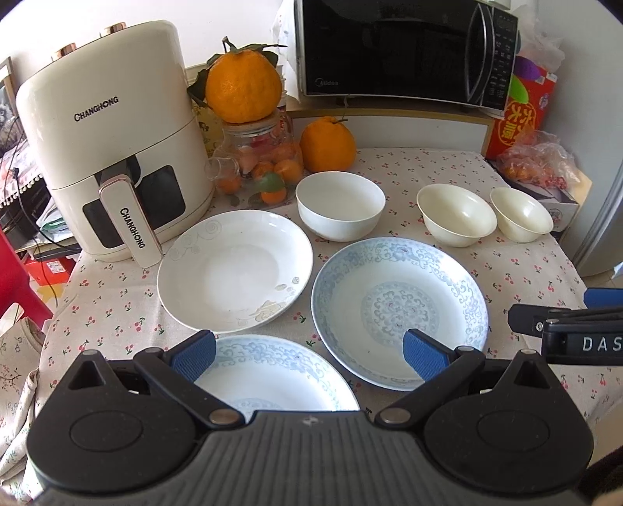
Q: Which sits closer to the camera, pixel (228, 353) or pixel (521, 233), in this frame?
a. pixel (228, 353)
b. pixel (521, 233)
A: a. pixel (228, 353)
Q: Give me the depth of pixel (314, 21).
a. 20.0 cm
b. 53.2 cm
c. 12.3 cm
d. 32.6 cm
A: d. 32.6 cm
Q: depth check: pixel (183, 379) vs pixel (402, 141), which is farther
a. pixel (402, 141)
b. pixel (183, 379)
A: a. pixel (402, 141)
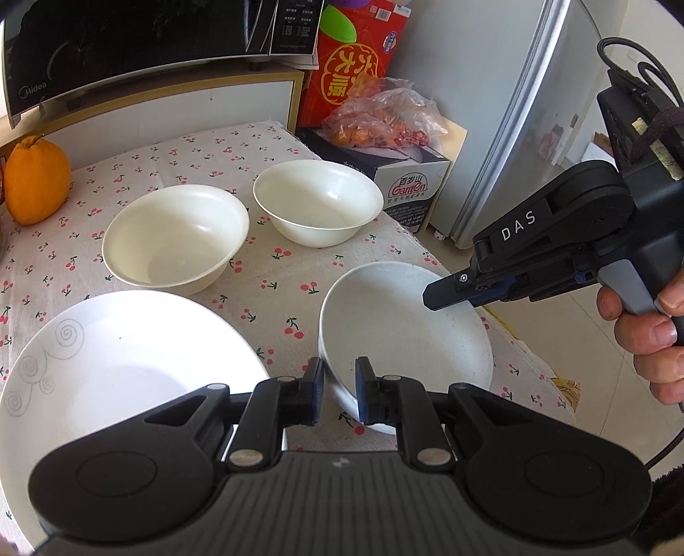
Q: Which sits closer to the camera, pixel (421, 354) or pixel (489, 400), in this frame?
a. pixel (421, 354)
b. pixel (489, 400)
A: b. pixel (489, 400)
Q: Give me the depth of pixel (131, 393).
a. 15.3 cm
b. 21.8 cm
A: a. 15.3 cm
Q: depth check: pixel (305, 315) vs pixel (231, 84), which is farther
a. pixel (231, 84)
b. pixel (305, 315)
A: a. pixel (231, 84)
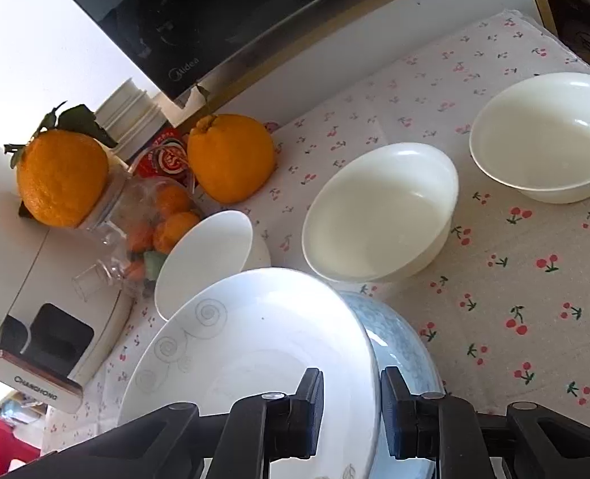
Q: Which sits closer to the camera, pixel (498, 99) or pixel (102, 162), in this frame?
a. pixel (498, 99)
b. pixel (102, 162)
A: a. pixel (498, 99)
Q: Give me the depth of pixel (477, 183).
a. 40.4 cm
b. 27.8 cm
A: b. 27.8 cm
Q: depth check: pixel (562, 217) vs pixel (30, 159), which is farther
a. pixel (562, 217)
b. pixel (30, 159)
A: b. pixel (30, 159)
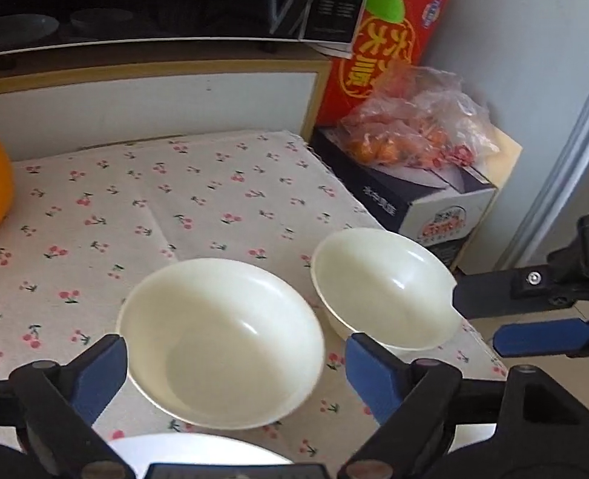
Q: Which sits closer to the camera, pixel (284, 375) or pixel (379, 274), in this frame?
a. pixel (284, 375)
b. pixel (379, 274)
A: a. pixel (284, 375)
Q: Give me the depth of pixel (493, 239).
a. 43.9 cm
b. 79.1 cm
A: b. 79.1 cm
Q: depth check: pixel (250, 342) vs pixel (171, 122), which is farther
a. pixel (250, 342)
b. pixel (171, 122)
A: b. pixel (171, 122)
